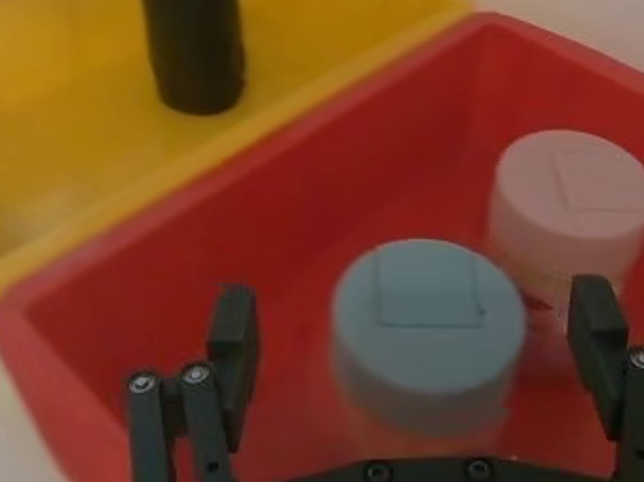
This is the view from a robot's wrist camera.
Check whether the width of the blue cylinder is under 2.7cm. True or false?
Answer: false
What's the z-distance of the blue cylinder from the camera (centimeters)?
Answer: approximately 18.7cm
